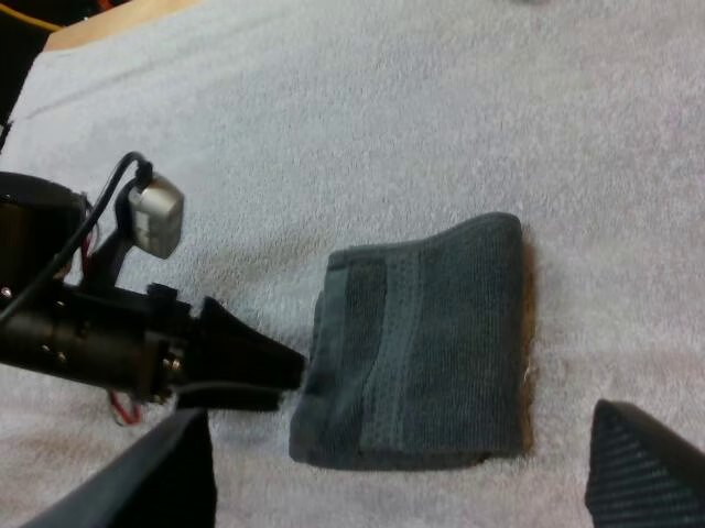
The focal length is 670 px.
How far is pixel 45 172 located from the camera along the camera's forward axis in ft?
2.46

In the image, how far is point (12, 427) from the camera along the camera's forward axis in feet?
1.93

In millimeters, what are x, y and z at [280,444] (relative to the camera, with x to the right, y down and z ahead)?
(-52, 111, 432)

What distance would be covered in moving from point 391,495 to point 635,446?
1.004 feet

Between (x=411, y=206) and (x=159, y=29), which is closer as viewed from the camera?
(x=411, y=206)

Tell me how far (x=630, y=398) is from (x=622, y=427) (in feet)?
0.91

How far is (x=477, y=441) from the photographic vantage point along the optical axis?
34.6 centimetres

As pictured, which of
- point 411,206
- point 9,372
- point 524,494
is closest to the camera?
point 524,494

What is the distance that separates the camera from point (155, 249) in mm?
398

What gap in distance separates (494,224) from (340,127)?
0.20 m

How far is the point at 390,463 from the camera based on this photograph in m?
0.37

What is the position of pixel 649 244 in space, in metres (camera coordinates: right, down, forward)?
(0.162, -0.016, 0.380)

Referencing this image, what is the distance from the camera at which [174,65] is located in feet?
2.32

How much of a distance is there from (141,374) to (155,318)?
0.03 m

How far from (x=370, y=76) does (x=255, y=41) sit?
165mm

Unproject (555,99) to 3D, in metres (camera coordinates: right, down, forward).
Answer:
(0.129, -0.116, 0.448)

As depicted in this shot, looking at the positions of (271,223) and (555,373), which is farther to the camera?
(271,223)

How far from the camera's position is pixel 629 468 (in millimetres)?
96

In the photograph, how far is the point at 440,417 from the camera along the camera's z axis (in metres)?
0.36

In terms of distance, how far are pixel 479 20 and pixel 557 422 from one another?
308mm

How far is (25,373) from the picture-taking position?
0.61 m

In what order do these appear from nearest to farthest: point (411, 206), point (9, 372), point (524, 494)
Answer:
point (524, 494) < point (411, 206) < point (9, 372)

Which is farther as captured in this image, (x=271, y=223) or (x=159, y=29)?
(x=159, y=29)
